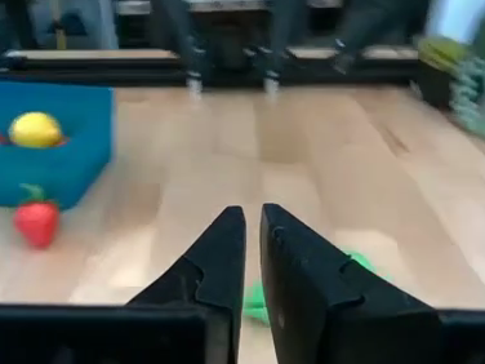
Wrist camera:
1. Sorting detections by x descending, would the strawberry near column 38, row 211 come after or before an object sitting exactly at the image centre?
after
2. Which vertical line of a 3x3 composition grid lies closer to the lemon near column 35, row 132: right or left?
left
